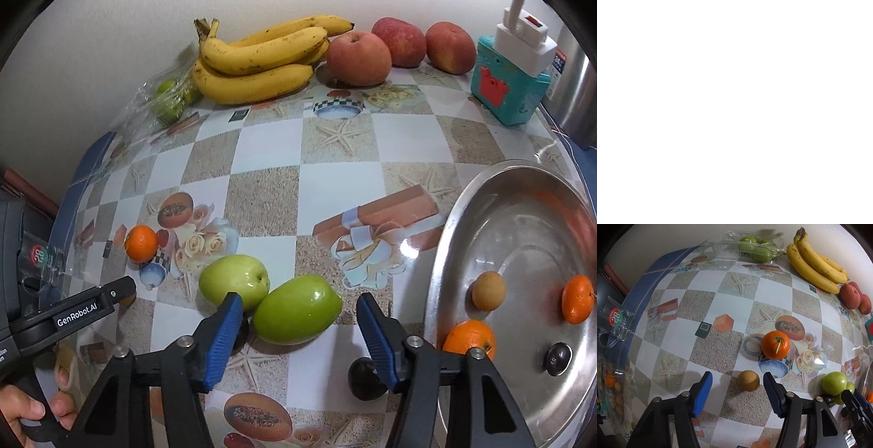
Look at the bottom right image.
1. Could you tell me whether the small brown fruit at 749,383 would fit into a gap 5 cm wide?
Yes
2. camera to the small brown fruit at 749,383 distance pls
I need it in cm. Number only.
11.3
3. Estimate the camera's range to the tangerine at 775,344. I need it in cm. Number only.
11.4
